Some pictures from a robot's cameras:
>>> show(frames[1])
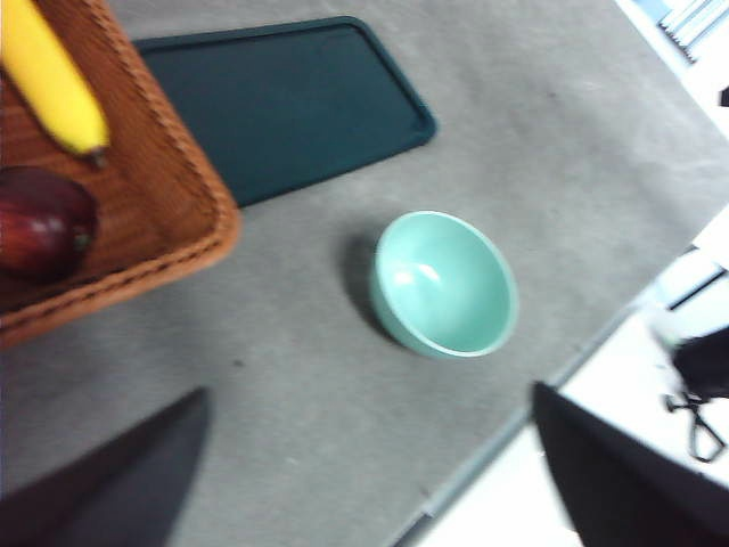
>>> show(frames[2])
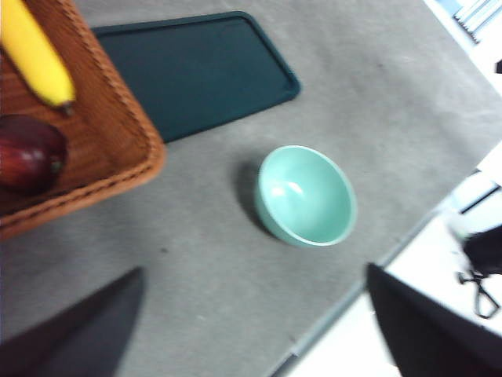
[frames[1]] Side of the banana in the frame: left.
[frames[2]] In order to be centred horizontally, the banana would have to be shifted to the right.
